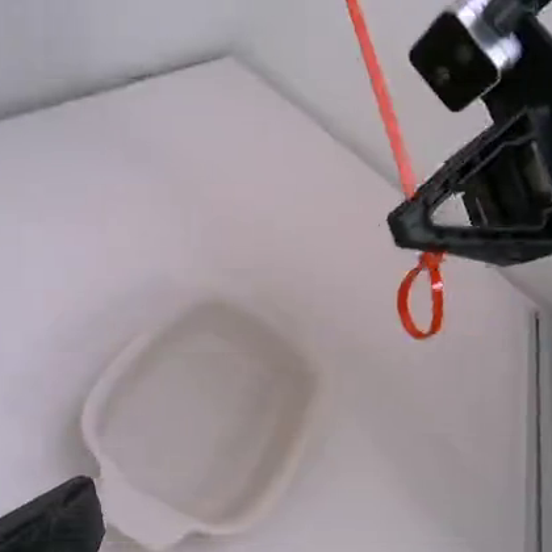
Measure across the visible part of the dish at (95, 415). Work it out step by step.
Real span ≈ 14.8 cm
Edge pixels: (121, 351), (270, 500)
Apparent span = √((270 - 121)² + (500 - 351)²) = 211 px
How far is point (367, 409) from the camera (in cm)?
52.3
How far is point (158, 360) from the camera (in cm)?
41.0
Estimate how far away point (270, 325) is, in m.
0.460
